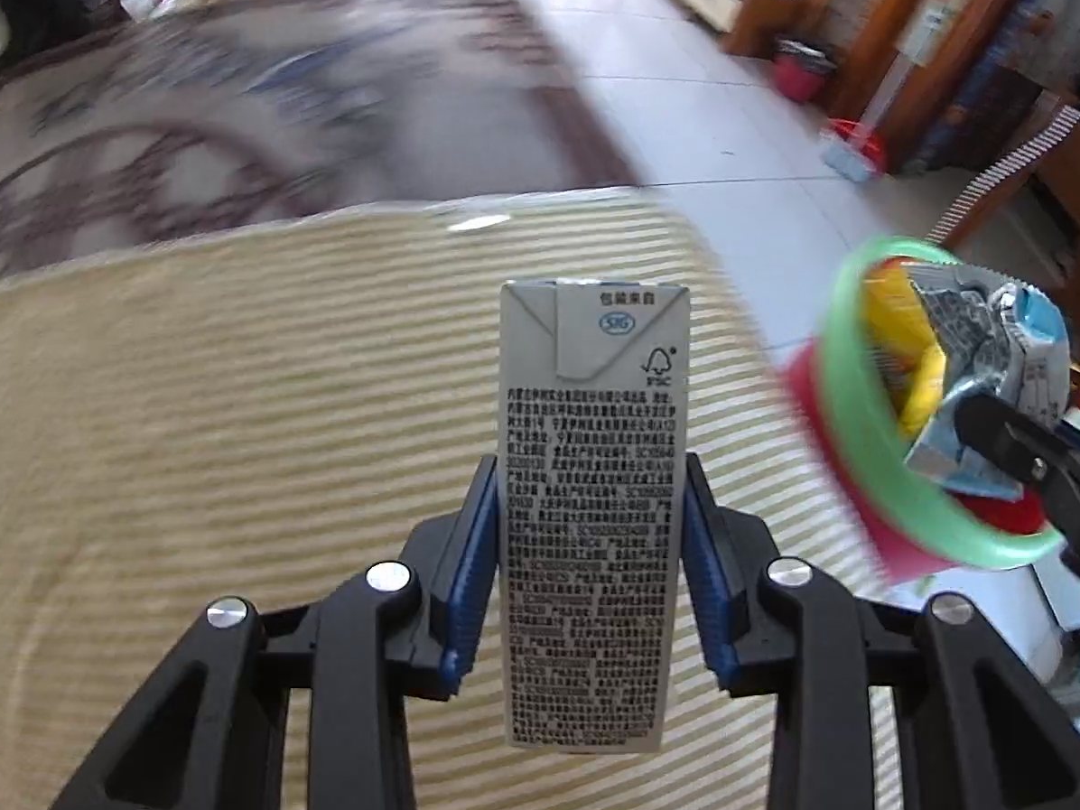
**Question:** Distance of the grey milk carton at [592, 478] relative to the striped cloth at [144, 450] in centimetres?
**Answer:** 25.1

**Question:** open gripper how much for the grey milk carton at [592, 478] in centimetres?
**Answer:** 3.2

**Question:** Give me the depth of the red bin at [884, 414]. I need it in centimetres.
**Answer:** 26.1

